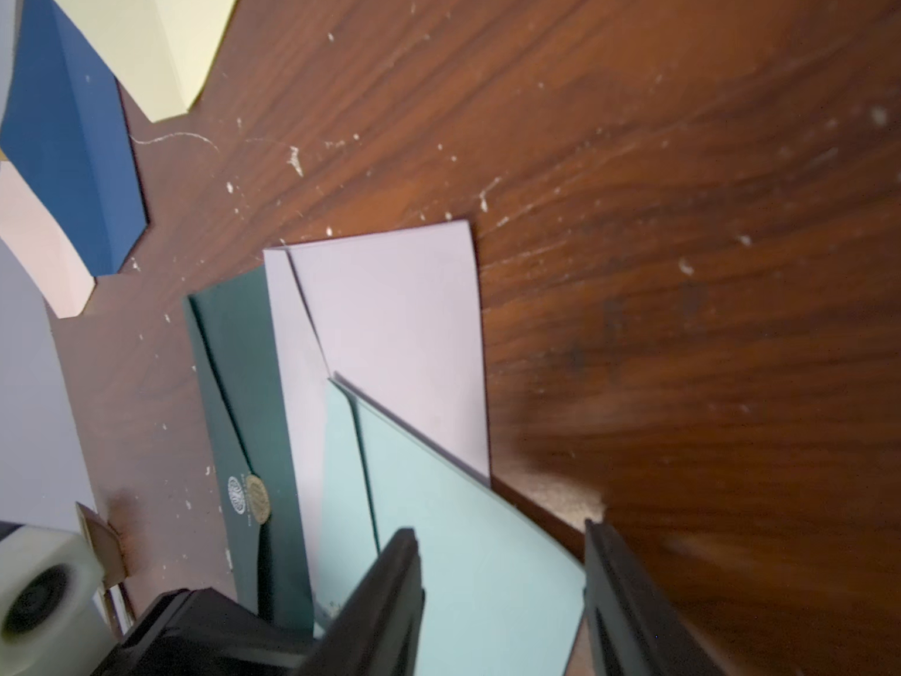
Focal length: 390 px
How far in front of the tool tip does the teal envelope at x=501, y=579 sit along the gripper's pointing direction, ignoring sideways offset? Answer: approximately 9 mm
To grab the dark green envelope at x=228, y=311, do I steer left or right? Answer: left
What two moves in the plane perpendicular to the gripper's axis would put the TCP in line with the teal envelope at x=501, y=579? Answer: 3 mm to the right and 26 mm down
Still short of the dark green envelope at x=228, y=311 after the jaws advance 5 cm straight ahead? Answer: yes
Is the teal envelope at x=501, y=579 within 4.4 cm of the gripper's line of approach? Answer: yes
